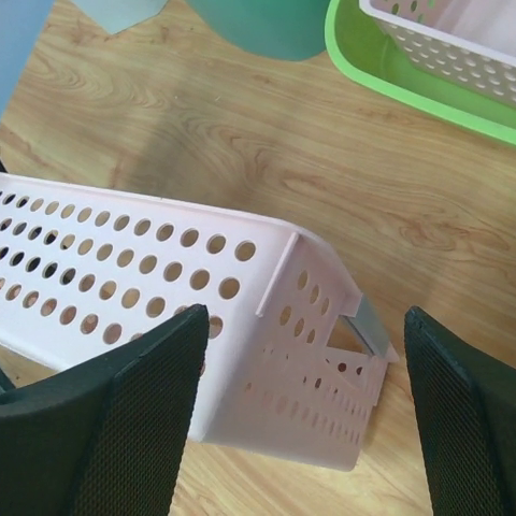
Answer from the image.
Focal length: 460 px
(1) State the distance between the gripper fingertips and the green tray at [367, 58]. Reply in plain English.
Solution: The fingertips are 28.2 centimetres from the green tray at [367, 58].
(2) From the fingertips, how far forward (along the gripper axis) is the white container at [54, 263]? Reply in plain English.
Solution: Roughly 5.3 centimetres.
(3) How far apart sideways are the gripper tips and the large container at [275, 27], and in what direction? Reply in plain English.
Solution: 3.8 centimetres left, approximately.
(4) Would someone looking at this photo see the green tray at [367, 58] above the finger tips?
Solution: Yes.
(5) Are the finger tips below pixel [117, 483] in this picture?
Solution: No.
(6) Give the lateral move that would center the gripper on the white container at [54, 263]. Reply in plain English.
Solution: For the white container at [54, 263]: 12.0 centimetres left.
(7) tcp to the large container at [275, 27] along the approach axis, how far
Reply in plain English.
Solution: Around 33.9 centimetres forward.
